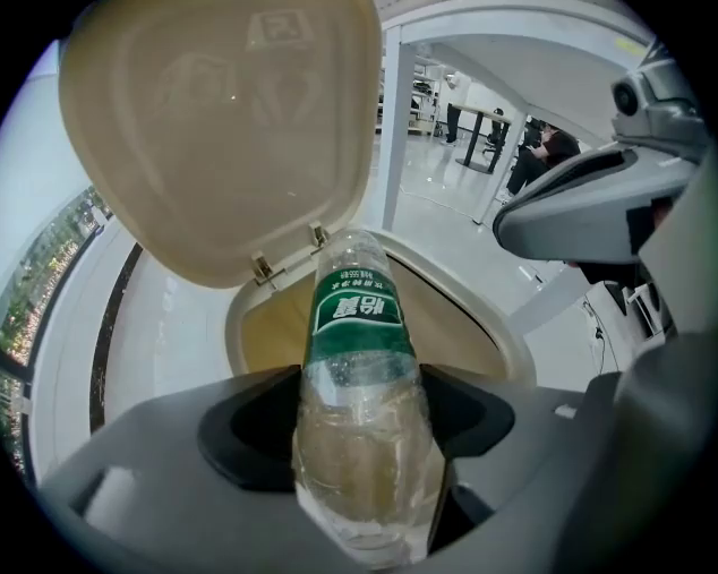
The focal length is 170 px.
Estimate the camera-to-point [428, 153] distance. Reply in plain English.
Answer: Depth: 197.0 cm.
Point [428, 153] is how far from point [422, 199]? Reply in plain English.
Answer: The distance is about 169.5 cm.
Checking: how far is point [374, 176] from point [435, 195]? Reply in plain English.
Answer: Looks like 54.7 cm.
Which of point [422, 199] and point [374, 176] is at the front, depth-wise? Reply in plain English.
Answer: The closer one is point [422, 199].
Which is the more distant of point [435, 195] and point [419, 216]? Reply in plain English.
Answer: Probably point [435, 195].
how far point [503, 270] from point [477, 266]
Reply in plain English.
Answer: About 16.5 cm.
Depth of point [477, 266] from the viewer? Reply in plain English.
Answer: I'd estimate 71.4 cm.
